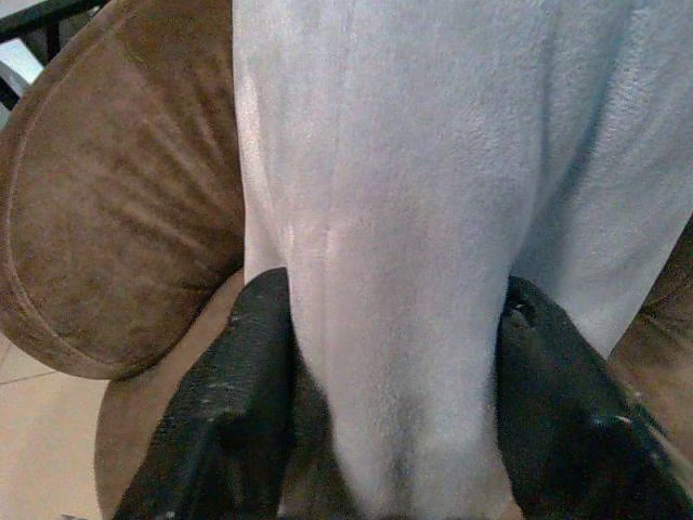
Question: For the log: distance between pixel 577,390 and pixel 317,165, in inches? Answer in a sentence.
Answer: The direct distance between pixel 577,390 and pixel 317,165 works out to 2in.

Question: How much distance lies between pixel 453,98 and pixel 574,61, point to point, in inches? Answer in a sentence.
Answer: Measured in 3D, the distance from pixel 453,98 to pixel 574,61 is 1in.

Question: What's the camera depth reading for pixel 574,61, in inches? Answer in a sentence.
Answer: The distance from the camera to pixel 574,61 comes out to 3in.

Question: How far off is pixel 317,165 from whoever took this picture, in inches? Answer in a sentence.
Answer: The z-distance from the camera to pixel 317,165 is 3in.

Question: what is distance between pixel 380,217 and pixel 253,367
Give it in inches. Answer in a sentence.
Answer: The actual distance between pixel 380,217 and pixel 253,367 is close to 1in.

